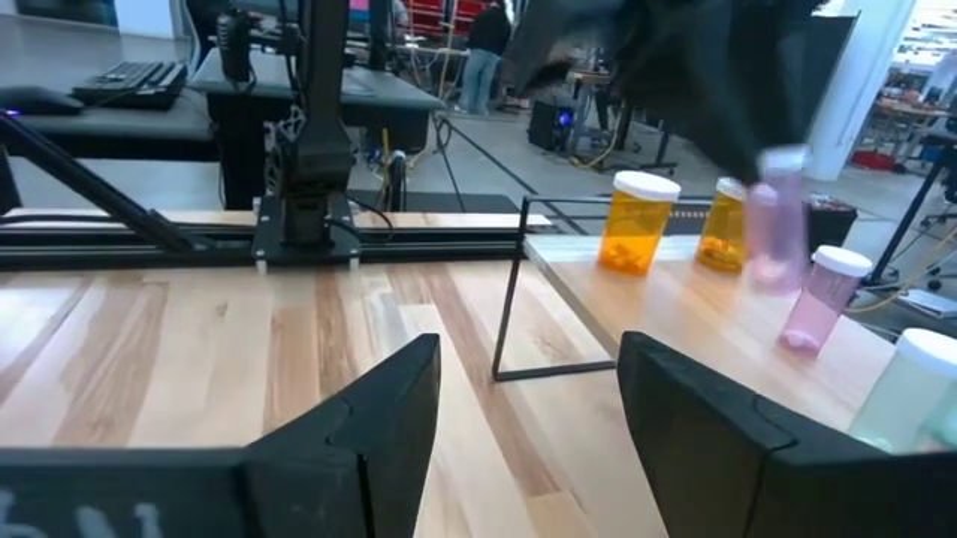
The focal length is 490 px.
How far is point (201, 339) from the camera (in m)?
0.45
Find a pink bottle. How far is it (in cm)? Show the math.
Position in the image: (842, 266)
Opposite edges: (804, 353), (847, 249)
Apparent size = √((847 - 804)² + (353 - 249)²) = 113 px
Actual size ≈ 6.5 cm
Distance from the camera = focal length × actual size / apparent size = 490 × 6.5 / 113 = 28.2 cm
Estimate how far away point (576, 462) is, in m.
0.38
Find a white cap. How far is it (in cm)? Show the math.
Position in the image: (646, 186)
Opposite edges: (615, 176), (677, 196)
Apparent size = √((677 - 615)² + (196 - 176)²) = 65 px
Actual size ≈ 4.4 cm
Distance from the camera = focal length × actual size / apparent size = 490 × 4.4 / 65 = 33.2 cm
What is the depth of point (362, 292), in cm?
56.3
